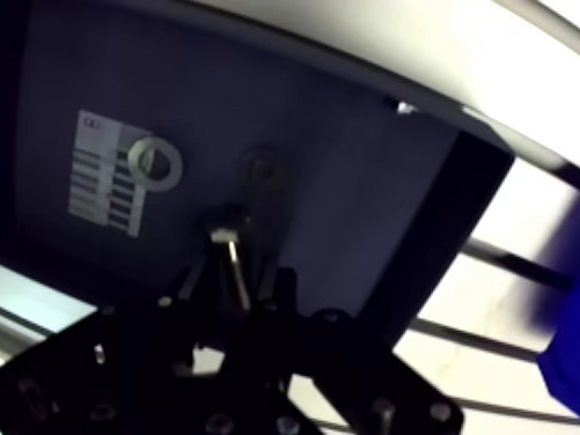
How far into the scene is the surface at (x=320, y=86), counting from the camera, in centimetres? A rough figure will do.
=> 15 centimetres
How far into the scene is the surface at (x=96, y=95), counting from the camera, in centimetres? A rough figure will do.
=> 16 centimetres
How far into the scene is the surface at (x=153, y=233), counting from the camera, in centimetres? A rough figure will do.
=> 18 centimetres
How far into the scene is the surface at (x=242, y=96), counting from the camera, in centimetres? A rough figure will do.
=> 15 centimetres
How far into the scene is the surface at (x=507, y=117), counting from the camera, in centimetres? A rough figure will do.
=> 15 centimetres
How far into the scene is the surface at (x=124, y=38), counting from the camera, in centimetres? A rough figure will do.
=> 14 centimetres
